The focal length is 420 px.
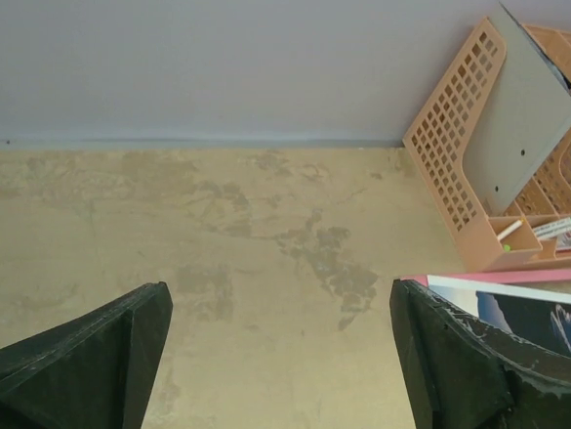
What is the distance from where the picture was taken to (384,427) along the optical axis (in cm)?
51.1

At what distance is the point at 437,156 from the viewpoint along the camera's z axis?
0.755 metres

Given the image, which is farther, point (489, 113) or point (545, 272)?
point (545, 272)

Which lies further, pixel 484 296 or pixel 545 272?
pixel 545 272

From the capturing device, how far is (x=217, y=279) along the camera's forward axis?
1.872 feet

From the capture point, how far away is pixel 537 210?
0.734m

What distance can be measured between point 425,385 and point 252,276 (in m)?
0.480

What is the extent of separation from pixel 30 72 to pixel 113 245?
0.251 meters

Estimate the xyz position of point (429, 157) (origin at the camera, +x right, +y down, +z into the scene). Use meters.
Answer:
(0.273, -0.106, 0.779)

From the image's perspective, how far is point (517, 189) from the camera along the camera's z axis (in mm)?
624

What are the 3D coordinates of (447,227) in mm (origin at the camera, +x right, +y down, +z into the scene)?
(290, 23, 737)

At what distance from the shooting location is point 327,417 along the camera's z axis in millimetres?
502

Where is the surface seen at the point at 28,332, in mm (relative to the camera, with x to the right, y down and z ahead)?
(-287, 132, 476)

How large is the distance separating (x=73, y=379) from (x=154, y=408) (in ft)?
1.397

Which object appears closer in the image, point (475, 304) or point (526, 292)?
point (475, 304)

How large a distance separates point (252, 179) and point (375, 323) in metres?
0.297

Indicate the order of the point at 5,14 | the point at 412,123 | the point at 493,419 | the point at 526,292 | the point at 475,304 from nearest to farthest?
1. the point at 493,419
2. the point at 5,14
3. the point at 475,304
4. the point at 526,292
5. the point at 412,123

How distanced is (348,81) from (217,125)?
0.766 ft

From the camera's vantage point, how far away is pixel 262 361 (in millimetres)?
522

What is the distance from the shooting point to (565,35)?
27.38 inches

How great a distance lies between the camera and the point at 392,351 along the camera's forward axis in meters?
0.574

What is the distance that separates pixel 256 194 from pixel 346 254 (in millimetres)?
171

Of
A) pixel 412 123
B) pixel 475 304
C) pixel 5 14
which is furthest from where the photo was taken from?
pixel 412 123
